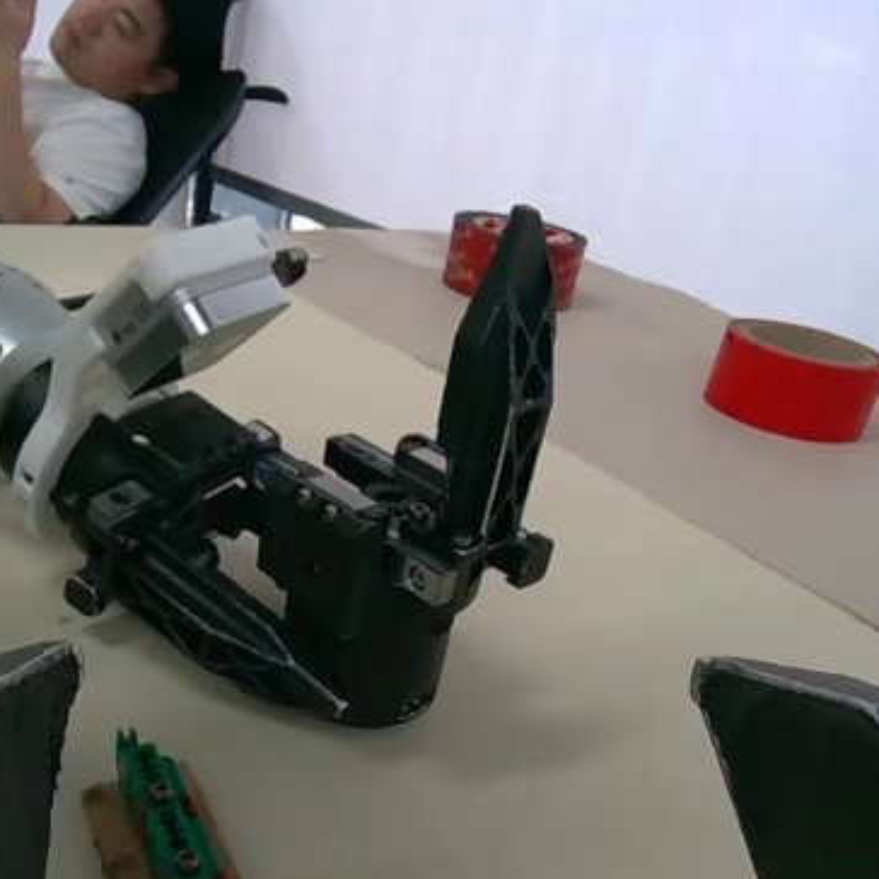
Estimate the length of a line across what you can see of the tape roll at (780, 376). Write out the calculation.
True span ≈ 9.4 cm
Edge pixels: (717, 355), (873, 407)
Apparent span = √((873 - 717)² + (407 - 355)²) = 164 px
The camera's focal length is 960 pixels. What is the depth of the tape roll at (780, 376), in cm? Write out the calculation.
Distance from the camera = focal length × true span / apparent span = 960 × 9.4 / 164 = 55.0 cm
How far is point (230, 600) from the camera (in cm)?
27.1
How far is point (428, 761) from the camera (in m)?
0.265
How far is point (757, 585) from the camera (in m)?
0.384
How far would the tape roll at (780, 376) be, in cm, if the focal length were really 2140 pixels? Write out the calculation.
Distance from the camera = focal length × true span / apparent span = 2140 × 9.4 / 164 = 122.7 cm
